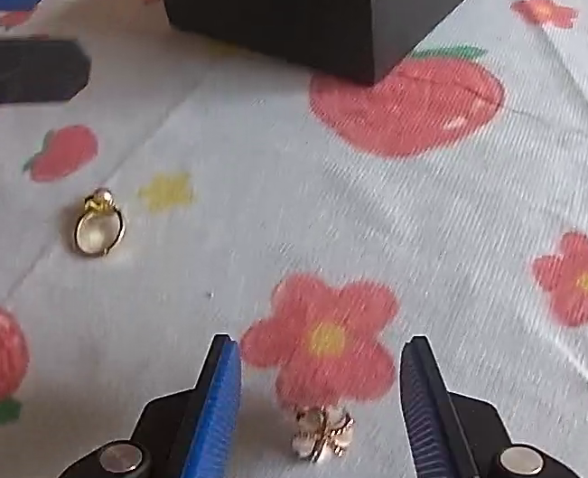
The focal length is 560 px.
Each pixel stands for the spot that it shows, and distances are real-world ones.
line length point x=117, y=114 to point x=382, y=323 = 15 cm
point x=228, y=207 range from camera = 19 cm
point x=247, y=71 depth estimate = 24 cm
